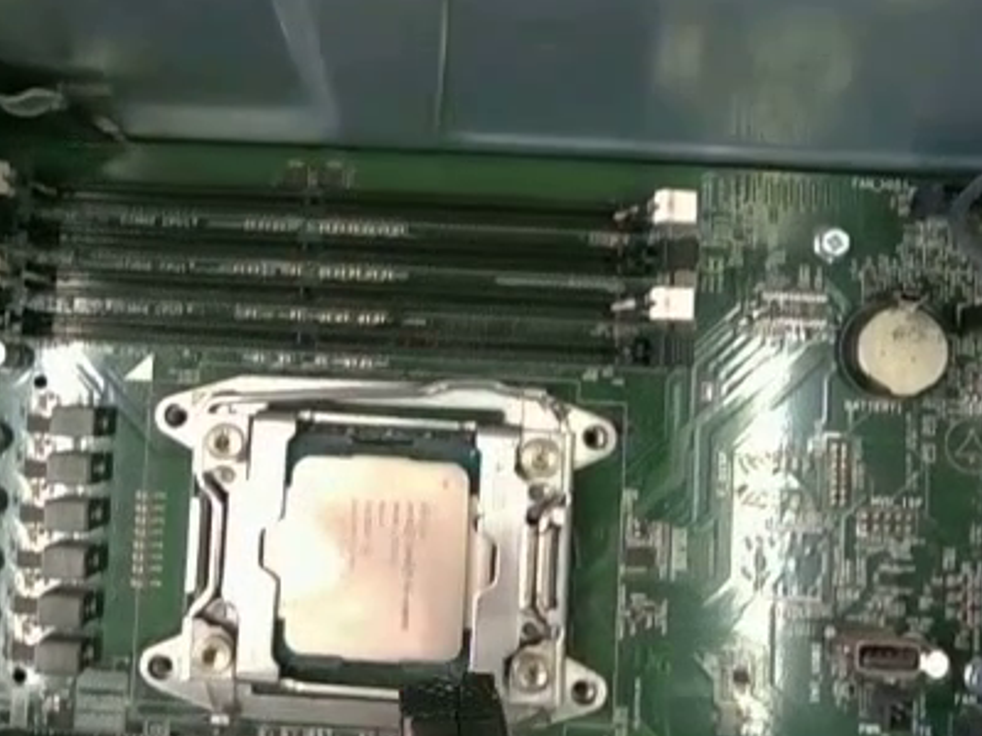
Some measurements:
* **the coin battery near column 892, row 348 ↔ the cpu near column 380, row 555 distance (m):** 0.121
* **d(the metal-framed socket near column 198, row 555, the green motherboard near column 793, row 505) (m):** 0.132
* **the coin battery near column 892, row 348 grasp width (m):** 0.023
* **distance camera to the green motherboard near column 793, row 505 (m):** 0.217
